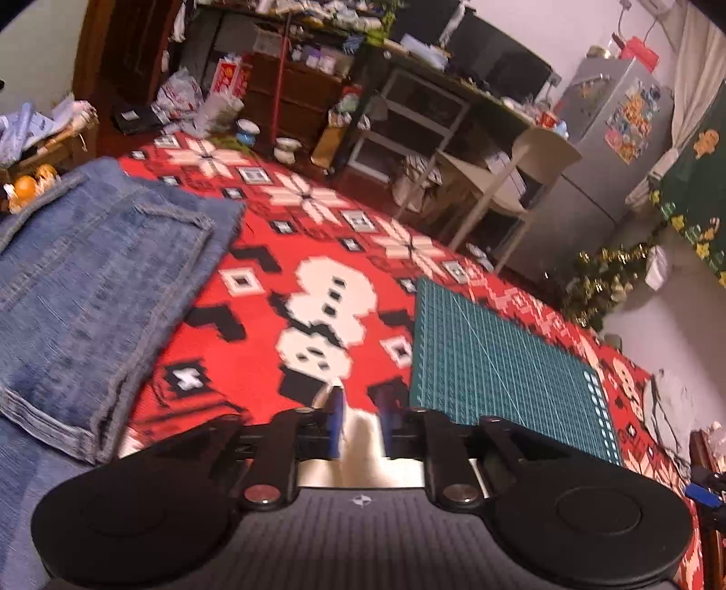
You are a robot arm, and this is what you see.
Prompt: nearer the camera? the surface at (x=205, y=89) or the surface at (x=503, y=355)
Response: surface at (x=503, y=355)

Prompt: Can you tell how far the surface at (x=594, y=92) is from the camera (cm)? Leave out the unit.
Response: 114.1

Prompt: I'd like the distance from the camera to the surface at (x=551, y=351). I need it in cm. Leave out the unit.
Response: 37.0

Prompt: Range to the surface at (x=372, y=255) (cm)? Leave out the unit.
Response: 33.4

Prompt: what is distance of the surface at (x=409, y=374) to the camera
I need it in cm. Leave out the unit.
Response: 24.8

